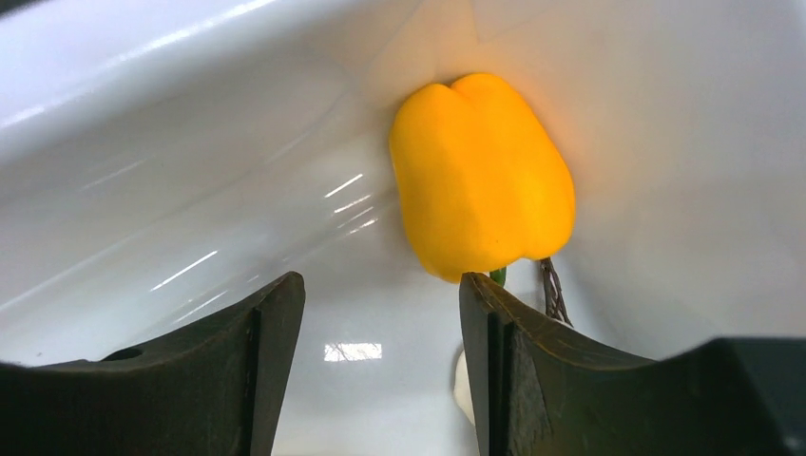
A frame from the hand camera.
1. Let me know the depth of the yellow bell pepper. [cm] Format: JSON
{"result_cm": 16.3}
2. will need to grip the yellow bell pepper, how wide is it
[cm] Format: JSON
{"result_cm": 7.0}
